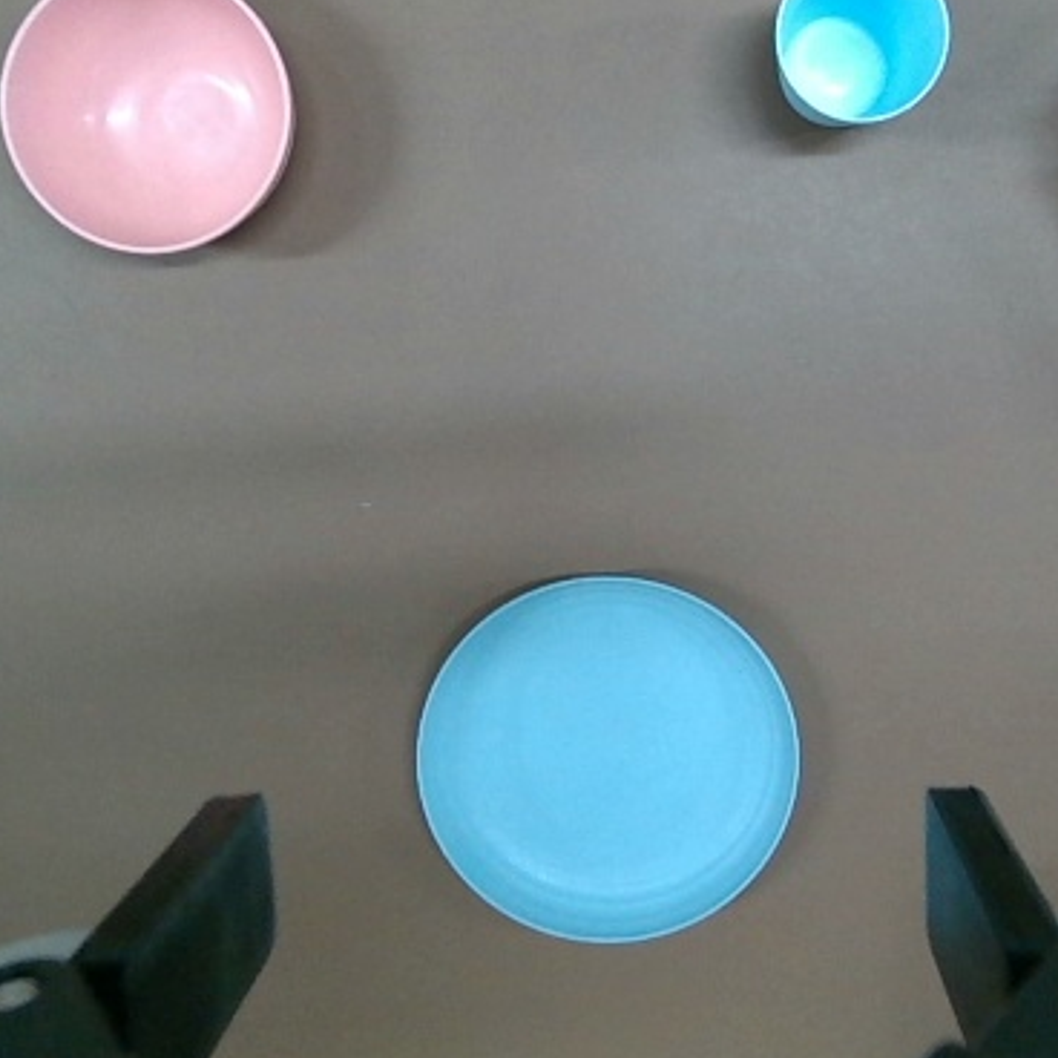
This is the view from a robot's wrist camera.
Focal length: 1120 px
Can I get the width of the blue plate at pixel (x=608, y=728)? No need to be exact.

About 20 cm, judging by the image.

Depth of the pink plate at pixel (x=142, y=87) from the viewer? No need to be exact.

I'd say 56 cm.

